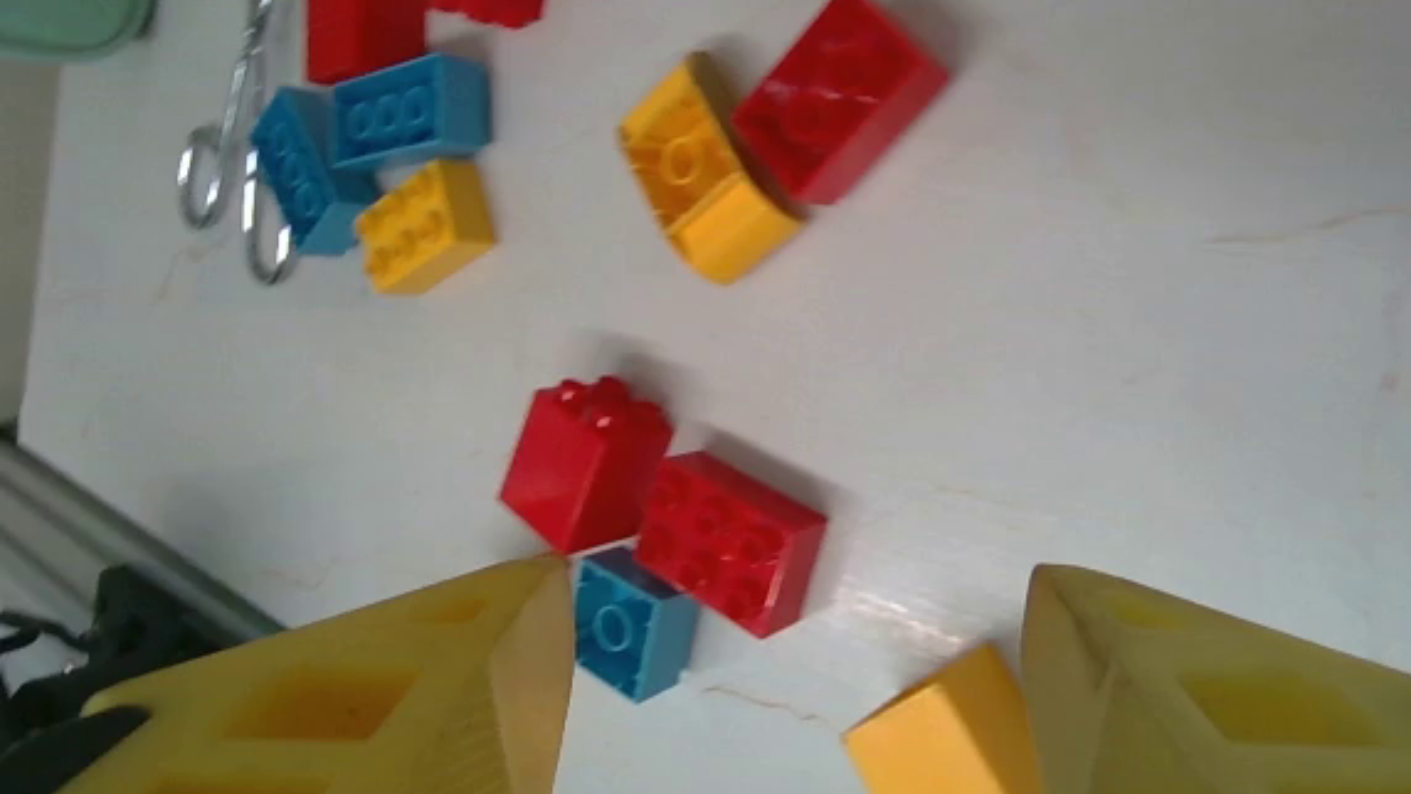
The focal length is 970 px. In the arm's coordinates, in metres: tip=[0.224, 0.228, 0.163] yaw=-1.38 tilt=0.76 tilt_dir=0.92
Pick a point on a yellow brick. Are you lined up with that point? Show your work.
Yellow brick: at (950, 758)
Going straight down, the gripper lands at: (1150, 452)
Offset right in the picture ≈ -0.037 m
Offset up in the picture ≈ -0.066 m
Picture right, in the arm's axes = (cos(yaw), sin(yaw)) = (cos(-1.38), sin(-1.38)) = (0.190, -0.982)
Picture up, in the arm's axes = (-sin(yaw), cos(yaw)) = (0.982, 0.190)
Move = offset right * picture right + offset up * picture up = -0.037 * (0.190, -0.982) + (-0.066) * (0.982, 0.190) = (-0.072, 0.024) m
New position = tip + move = (0.224, 0.228) + (-0.072, 0.024) = (0.152, 0.252) m
Length of the move = sqrt((-0.072)^2 + 0.024^2) = 0.076 m
Lined up (within 0.02 m)? 0.076 >= 0.02, so no
